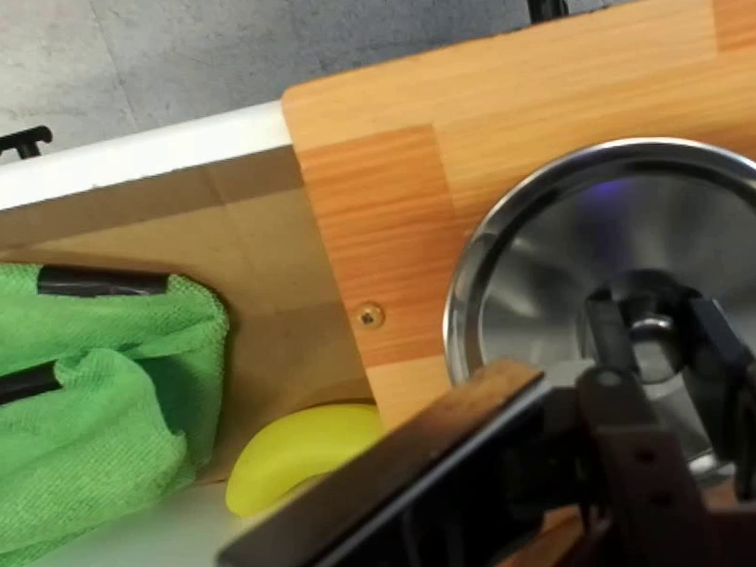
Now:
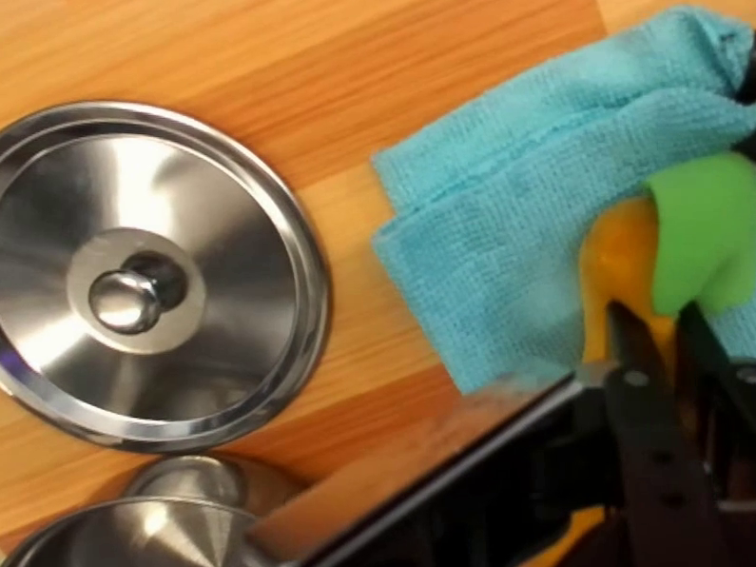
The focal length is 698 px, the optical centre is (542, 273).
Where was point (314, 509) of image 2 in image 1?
on the gripper
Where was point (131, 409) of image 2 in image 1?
hidden
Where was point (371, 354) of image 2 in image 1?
out of view
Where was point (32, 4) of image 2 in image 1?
[679, 52]
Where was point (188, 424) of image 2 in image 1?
hidden
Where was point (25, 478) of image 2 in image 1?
hidden
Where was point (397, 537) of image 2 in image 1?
on the gripper
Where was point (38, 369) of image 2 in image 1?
hidden
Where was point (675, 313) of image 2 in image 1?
out of view
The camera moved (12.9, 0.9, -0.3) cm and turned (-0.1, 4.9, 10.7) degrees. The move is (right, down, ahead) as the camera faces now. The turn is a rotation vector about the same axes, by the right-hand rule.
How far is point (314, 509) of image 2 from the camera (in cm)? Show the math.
Same point in image 1: it moves with the camera, so can't triangulate
Estimated depth ≈ 9.1 cm
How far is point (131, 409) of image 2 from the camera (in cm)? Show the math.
Same point in image 1: hidden, so can't triangulate
Estimated depth ≈ 19.9 cm
